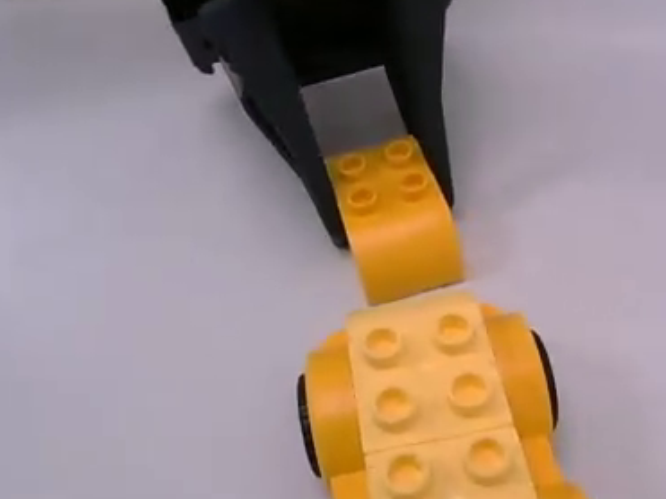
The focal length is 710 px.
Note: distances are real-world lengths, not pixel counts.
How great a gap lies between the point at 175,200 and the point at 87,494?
114 millimetres

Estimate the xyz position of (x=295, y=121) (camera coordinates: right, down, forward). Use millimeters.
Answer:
(-11, -39, 222)

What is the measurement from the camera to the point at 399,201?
0.219 m

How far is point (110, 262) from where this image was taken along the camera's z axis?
252mm

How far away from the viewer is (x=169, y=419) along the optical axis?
0.204m

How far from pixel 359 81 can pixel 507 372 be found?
178 millimetres

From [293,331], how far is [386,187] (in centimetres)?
5.4

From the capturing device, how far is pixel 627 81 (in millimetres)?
274

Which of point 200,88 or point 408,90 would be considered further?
point 200,88

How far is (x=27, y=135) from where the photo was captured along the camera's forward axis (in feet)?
1.034

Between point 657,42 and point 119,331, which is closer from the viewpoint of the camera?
point 119,331

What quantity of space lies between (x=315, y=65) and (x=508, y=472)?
0.599 feet

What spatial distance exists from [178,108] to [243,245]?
0.303 ft

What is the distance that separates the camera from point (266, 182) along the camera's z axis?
268 mm

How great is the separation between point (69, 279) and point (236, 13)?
4.16 inches

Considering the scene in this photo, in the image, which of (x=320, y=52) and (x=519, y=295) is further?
(x=320, y=52)

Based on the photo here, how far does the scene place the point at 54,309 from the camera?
24.1 cm

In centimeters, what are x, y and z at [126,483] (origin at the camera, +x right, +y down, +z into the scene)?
(-5.5, 6.3, 19.1)

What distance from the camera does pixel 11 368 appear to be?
0.227 metres

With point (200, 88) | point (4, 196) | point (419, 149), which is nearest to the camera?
point (419, 149)

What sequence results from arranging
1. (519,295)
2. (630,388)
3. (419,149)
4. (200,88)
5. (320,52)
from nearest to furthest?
1. (630,388)
2. (519,295)
3. (419,149)
4. (320,52)
5. (200,88)

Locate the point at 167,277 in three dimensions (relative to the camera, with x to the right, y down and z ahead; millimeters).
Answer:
(-54, 10, 243)

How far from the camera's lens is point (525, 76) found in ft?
0.943
